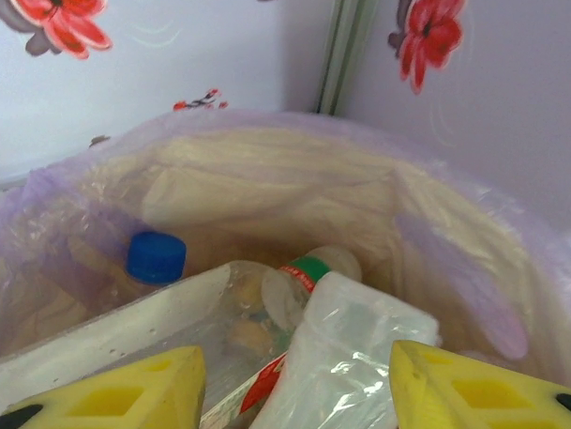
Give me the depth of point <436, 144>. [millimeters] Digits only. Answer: 359
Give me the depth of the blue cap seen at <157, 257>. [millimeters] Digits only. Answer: 194
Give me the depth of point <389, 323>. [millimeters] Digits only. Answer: 144
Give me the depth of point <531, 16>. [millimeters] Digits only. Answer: 232
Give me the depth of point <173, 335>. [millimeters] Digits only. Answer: 152
